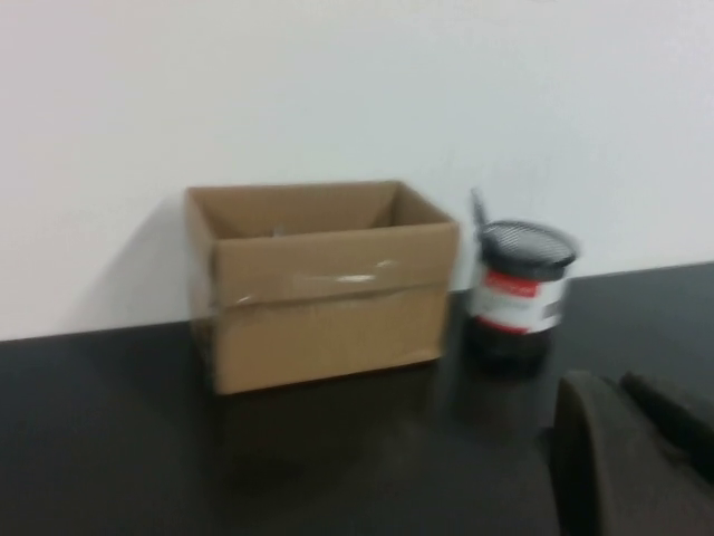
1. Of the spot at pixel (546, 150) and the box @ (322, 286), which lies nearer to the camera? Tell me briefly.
The closer one is the box @ (322, 286).
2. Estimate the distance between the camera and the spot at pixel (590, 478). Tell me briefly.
The camera is 0.092 m from the spot at pixel (590, 478).
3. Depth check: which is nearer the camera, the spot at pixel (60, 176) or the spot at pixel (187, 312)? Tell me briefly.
The spot at pixel (60, 176) is nearer the lens.
